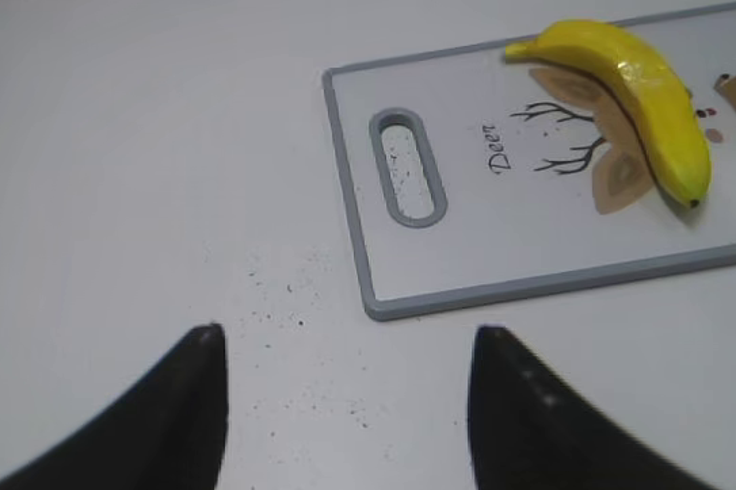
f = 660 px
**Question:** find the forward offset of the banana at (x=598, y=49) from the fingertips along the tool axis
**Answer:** 39 cm or so.

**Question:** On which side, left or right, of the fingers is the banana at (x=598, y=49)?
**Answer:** Right, as far as I can tell.

